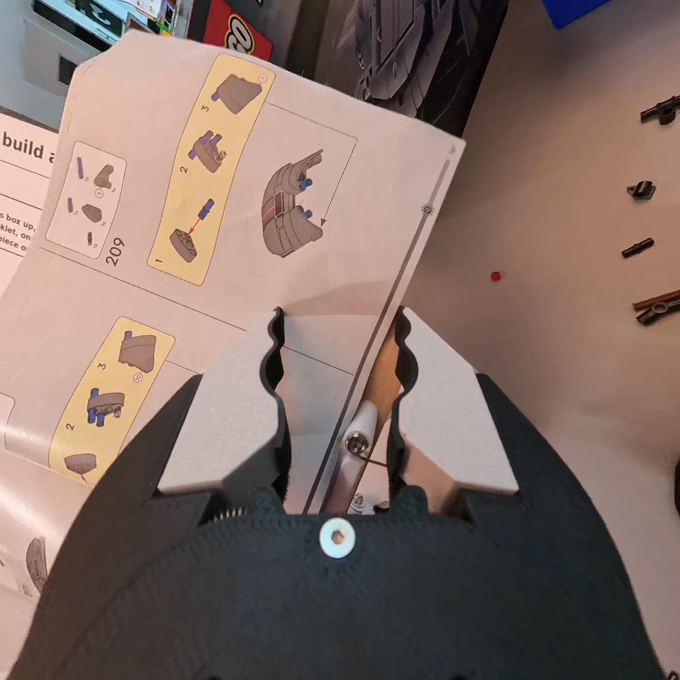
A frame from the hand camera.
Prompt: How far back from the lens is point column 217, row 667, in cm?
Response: 3.7 cm

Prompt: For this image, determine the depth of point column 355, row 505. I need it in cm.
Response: 32.7 cm

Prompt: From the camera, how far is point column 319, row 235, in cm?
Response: 14.0 cm

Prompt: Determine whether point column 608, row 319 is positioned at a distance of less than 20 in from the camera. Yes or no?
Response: Yes

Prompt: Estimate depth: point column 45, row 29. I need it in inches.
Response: 164.6 in

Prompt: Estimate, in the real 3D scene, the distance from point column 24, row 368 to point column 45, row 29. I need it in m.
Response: 7.381 m

